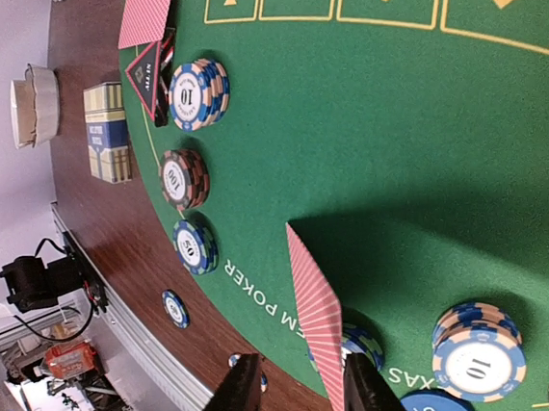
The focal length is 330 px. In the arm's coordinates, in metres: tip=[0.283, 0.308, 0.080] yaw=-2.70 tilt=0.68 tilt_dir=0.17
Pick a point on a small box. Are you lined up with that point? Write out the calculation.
Small box: at (105, 115)
Where the gripper would land, going straight down: (388, 286)
Offset right in the image ≈ -0.243 m
Offset up in the image ≈ 0.087 m
Image right, in the arm's axes = (cos(yaw), sin(yaw)) = (cos(-2.70), sin(-2.70)) = (-0.904, -0.427)
Image up, in the arm's axes = (-sin(yaw), cos(yaw)) = (0.427, -0.904)
Move = offset right × image right + offset up × image up = -0.243 × (-0.904, -0.427) + 0.087 × (0.427, -0.904) = (0.257, 0.025) m
Goal = tip + move = (0.283, 0.308) + (0.257, 0.025) = (0.540, 0.333) m
Length of the move = √(0.257² + 0.025²) = 0.258 m
Lined up (within 0.02 m)? 0.258 ≥ 0.02, so no
